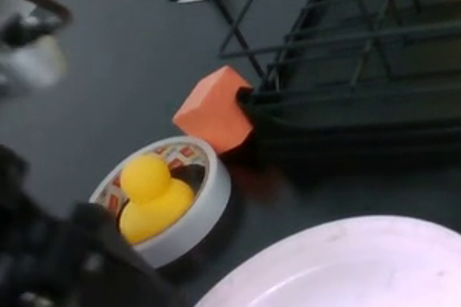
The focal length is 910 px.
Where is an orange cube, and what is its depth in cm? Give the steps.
Pixel: (210, 115)
Opposite edges: (202, 139), (244, 80)
Size in pixels = √((244 - 202)² + (139 - 80)²) = 72 px
Physical size ≈ 4.5 cm
Distance = focal length × physical size / size in pixels = 910 × 4.5 / 72 = 56.9 cm
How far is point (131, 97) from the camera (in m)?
0.662
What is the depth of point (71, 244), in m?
0.360
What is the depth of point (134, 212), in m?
0.532
